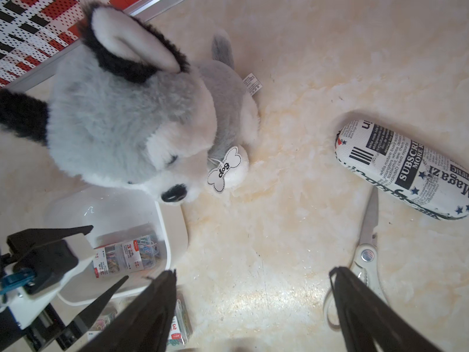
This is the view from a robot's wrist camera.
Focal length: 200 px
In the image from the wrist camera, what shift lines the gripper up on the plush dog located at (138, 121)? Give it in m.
0.067 metres to the left and 0.062 metres up
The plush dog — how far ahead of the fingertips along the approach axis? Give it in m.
0.051 metres
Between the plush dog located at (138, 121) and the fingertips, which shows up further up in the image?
the plush dog located at (138, 121)
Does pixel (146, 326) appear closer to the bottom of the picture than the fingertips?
yes
